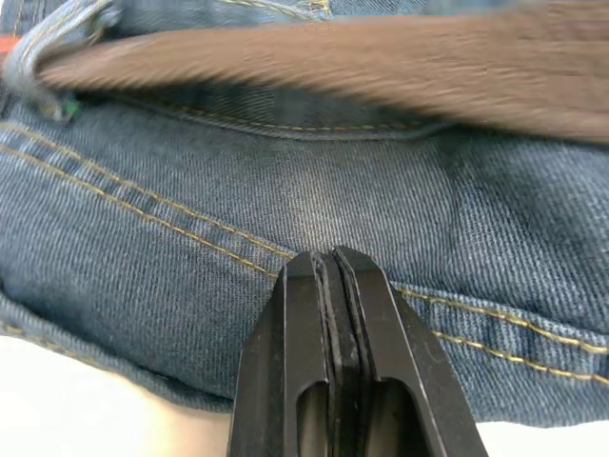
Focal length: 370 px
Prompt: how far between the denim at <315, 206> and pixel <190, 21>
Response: Around 8.5 centimeters.

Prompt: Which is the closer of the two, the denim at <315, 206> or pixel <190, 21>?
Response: The denim at <315, 206>.

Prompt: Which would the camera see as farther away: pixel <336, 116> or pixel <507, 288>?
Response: Pixel <336, 116>.

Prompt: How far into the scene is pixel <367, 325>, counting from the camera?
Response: Around 6.4 centimeters.

